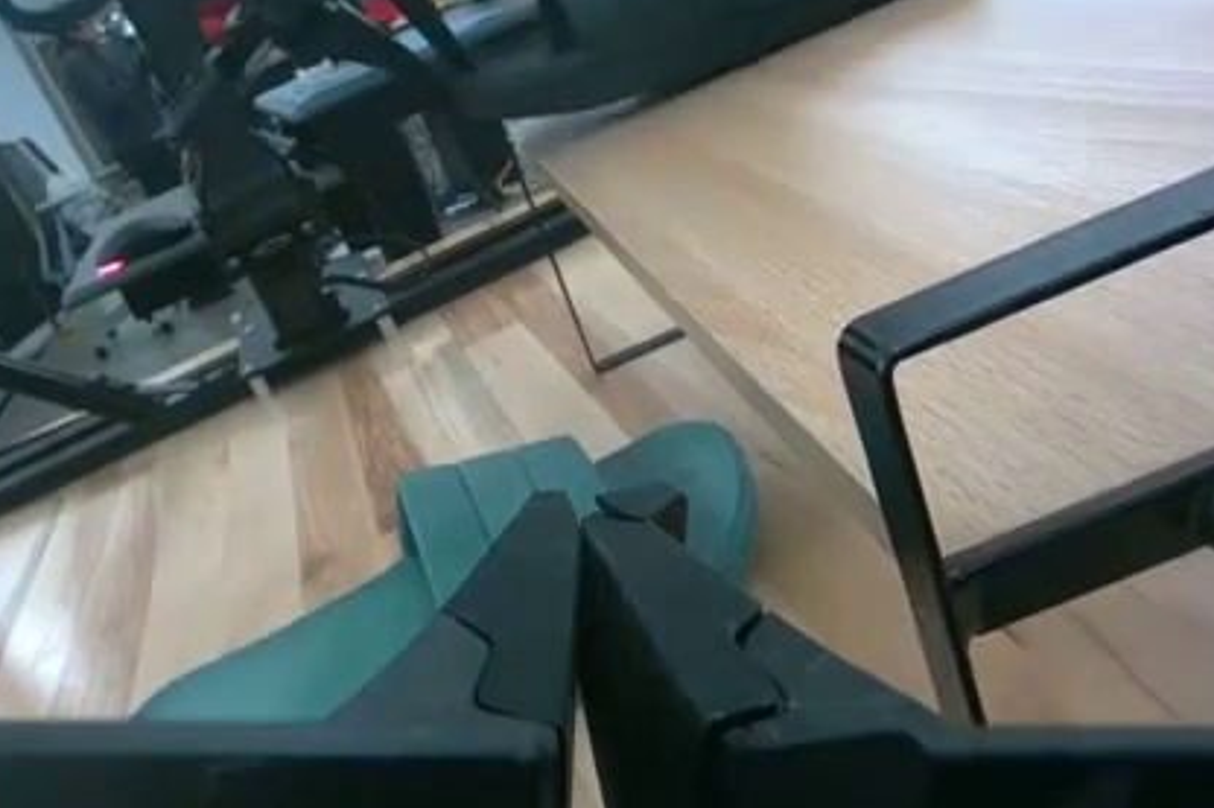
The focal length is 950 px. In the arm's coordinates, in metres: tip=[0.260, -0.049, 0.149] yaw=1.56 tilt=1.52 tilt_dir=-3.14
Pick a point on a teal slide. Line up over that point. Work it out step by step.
Teal slide: at (287, 678)
Where the gripper would land: (641, 701)
Gap right in the image ≈ -0.146 m
Gap up in the image ≈ 0.190 m
Image right, in the arm's axes = (cos(yaw), sin(yaw)) = (cos(1.56), sin(1.56)) = (0.011, 1.000)
Image up, in the arm's axes = (-sin(yaw), cos(yaw)) = (-1.000, 0.011)
Move = gap right * image right + gap up * image up = -0.146 * (0.011, 1.000) + 0.190 * (-1.000, 0.011) = (-0.192, -0.144) m
Target = tip + move = (0.260, -0.049) + (-0.192, -0.144) = (0.068, -0.193) m
Length of the move = sqrt((-0.192)^2 + (-0.144)^2) = 0.240 m
Lined up before the move (within 0.02 m)? 0.240 >= 0.02, so no
